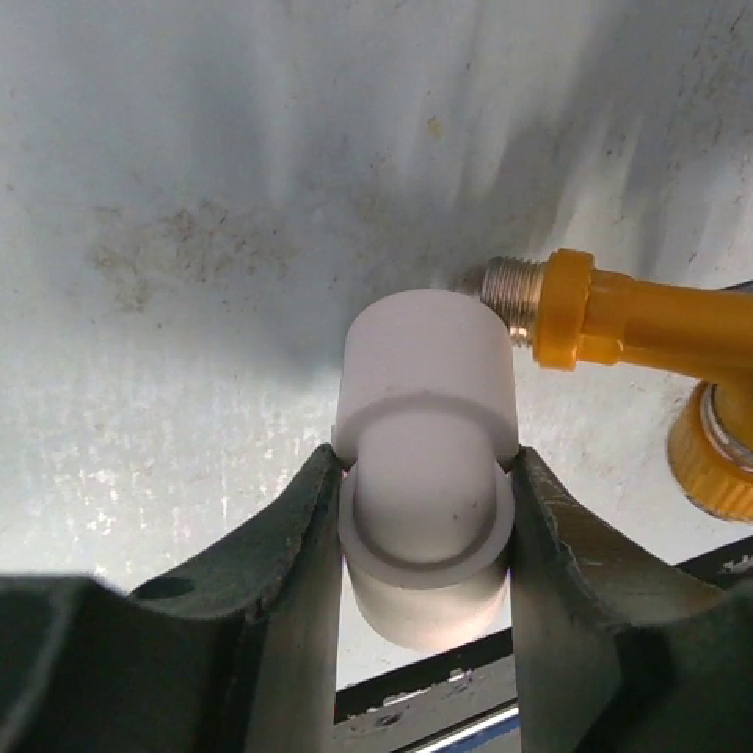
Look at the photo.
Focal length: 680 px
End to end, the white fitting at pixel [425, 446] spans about 70 mm.
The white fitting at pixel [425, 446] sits 119 mm from the camera.
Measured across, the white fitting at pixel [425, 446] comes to 29 mm.
